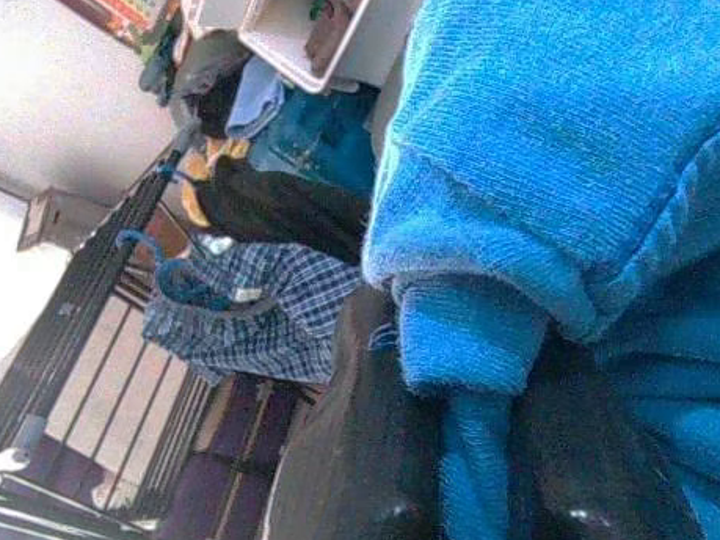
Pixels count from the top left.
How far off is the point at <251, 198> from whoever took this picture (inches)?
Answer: 36.7 in.
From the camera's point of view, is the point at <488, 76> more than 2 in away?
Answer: Yes.
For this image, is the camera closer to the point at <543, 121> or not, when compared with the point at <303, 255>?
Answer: Yes.
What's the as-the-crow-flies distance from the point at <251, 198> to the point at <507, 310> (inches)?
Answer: 35.0 in.
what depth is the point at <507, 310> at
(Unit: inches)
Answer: 2.6 in.
